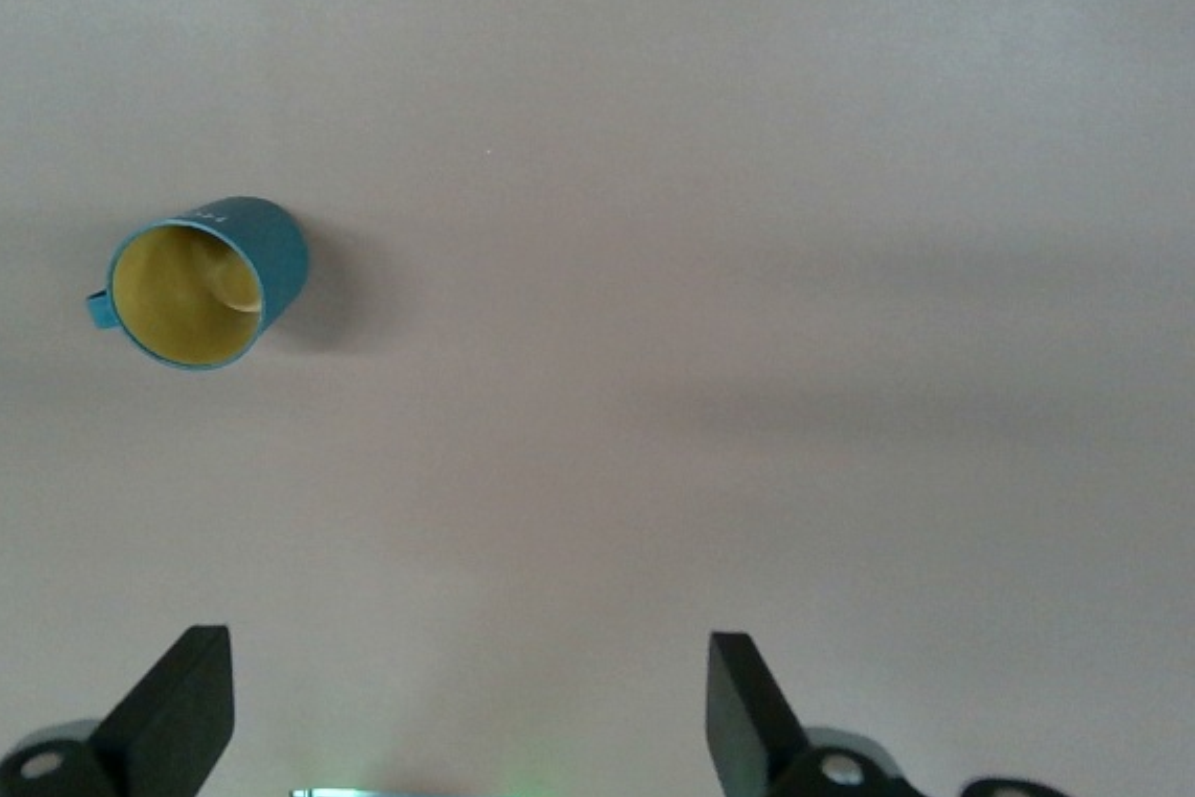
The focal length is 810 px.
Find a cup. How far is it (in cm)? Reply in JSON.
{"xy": [201, 279], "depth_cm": 50.9}
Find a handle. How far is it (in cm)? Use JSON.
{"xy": [99, 304], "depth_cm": 43.6}
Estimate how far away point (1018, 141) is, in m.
0.474
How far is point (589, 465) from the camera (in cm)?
55.6
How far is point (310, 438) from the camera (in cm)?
55.5
